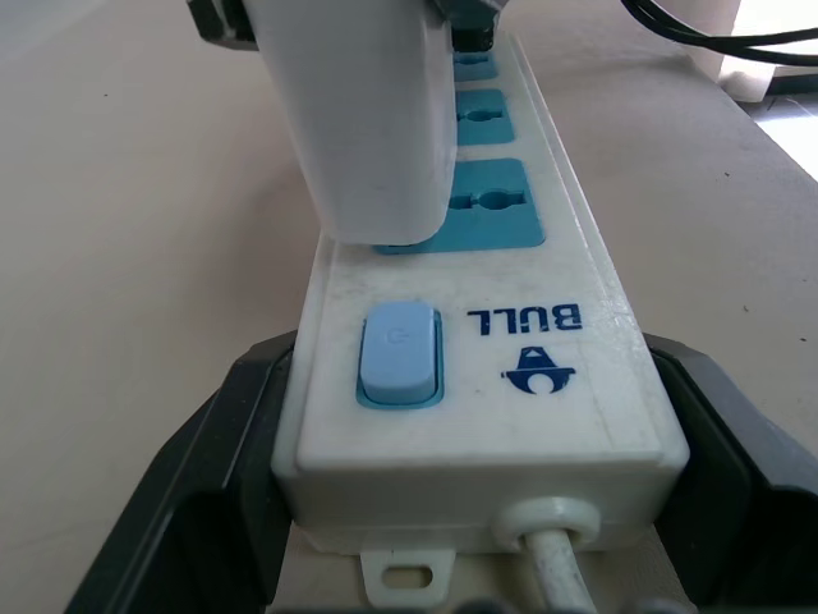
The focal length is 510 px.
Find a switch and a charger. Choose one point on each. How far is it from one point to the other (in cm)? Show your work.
Switch: at (398, 352), depth ≈ 7.2 cm
Charger: at (359, 120), depth ≈ 6.5 cm
Difference in the image plane ≈ 3.1 cm
Depth difference = 7.2 − 6.5 = 0.7 cm
Straight-line distance = √(difference in the image plane² + depth difference²) = √(3.1² + 0.7²) = 3.2 cm
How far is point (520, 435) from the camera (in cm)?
6.6
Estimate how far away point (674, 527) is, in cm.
7.0
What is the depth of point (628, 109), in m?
0.191
